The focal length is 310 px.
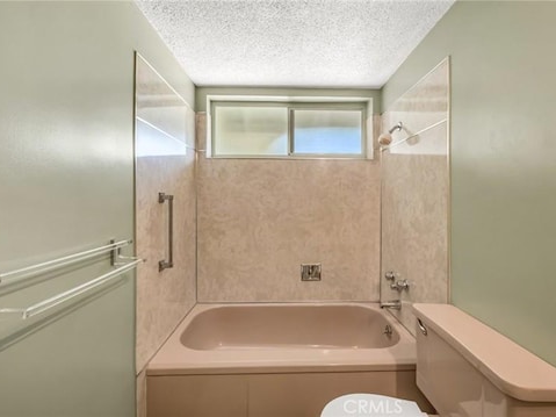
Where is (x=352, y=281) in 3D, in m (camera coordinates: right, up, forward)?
(0.64, -0.63, 2.67)

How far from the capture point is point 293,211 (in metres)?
2.66

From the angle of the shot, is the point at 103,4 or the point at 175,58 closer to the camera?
the point at 103,4

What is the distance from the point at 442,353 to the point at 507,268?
1.38ft

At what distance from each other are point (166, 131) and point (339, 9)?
1.18m

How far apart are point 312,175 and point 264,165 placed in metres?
0.42

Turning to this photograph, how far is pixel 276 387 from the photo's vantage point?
1.66 m

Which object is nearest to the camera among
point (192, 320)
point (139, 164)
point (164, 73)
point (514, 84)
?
point (514, 84)

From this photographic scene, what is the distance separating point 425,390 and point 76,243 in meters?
1.55

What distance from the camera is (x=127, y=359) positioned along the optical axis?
146 cm

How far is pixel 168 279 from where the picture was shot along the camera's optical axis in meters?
2.02

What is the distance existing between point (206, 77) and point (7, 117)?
1.82 metres

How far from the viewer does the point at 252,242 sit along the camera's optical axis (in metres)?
2.66

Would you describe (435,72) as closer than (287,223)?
Yes

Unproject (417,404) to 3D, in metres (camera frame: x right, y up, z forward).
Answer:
(0.70, -0.98, 1.55)

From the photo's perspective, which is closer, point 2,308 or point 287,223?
point 2,308

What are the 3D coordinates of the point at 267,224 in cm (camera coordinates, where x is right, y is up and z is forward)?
(-8, -14, 266)

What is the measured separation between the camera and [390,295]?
237cm

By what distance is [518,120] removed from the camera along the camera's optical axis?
1067 mm

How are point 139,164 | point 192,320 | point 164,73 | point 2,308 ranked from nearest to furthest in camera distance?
point 2,308
point 139,164
point 164,73
point 192,320

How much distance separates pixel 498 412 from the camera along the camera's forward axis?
2.88 ft

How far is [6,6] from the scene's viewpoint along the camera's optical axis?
2.69ft

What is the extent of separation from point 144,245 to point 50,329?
2.21 feet
